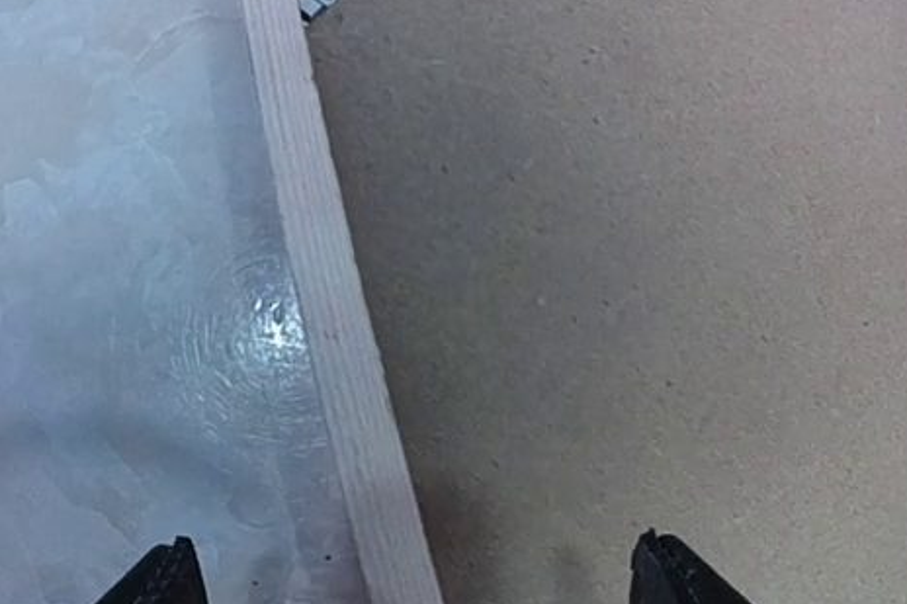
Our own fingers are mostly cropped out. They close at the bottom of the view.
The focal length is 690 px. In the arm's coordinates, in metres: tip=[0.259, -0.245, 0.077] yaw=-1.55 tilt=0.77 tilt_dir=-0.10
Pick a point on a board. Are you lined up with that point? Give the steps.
Board: at (659, 159)
Going straight down, the gripper lands at: (384, 532)
Offset right in the image ~ 0.079 m
Offset up in the image ~ 0.097 m
Image right, in the arm's axes = (cos(yaw), sin(yaw)) = (cos(-1.55), sin(-1.55)) = (0.021, -1.000)
Image up, in the arm's axes = (-sin(yaw), cos(yaw)) = (1.000, 0.021)
Move = offset right * image right + offset up * image up = 0.079 * (0.021, -1.000) + 0.097 * (1.000, 0.021) = (0.099, -0.077) m
Target = tip + move = (0.259, -0.245) + (0.099, -0.077) = (0.358, -0.322) m
Length of the move = sqrt(0.099**2 + (-0.077)**2) = 0.125 m
Lined up (within 0.02 m)? 0.125 >= 0.02, so no
